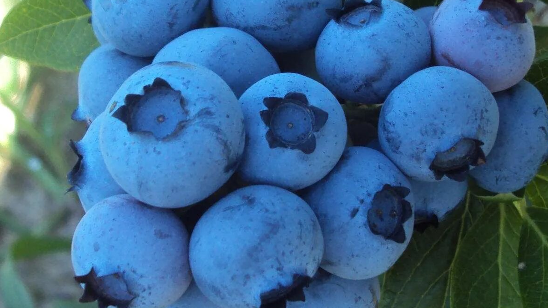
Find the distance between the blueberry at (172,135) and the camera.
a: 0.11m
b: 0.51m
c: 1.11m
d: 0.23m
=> a
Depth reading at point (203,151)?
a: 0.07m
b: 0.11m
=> b
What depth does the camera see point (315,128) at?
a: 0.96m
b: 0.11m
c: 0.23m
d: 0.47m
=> b
